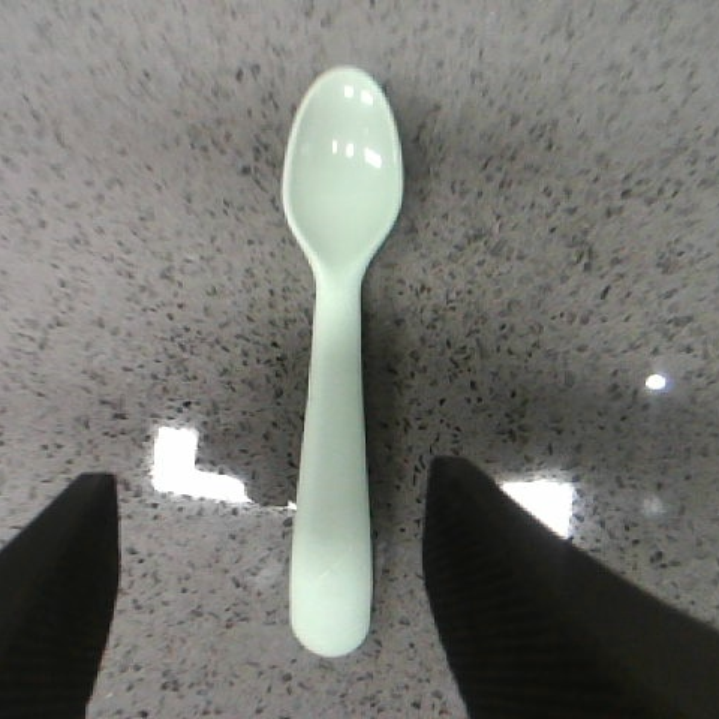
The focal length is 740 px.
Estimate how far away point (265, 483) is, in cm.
20.3
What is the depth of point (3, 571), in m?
0.09
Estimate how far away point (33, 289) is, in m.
0.21
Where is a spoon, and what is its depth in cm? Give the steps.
Location: (342, 183)
Edges: (343, 68), (343, 653)
Size in pixels = 653 - 68 = 585 px
True size: about 15.2 cm
Distance = focal length * true size / size in pixels = 740 * 15.2 / 585 = 19.2 cm
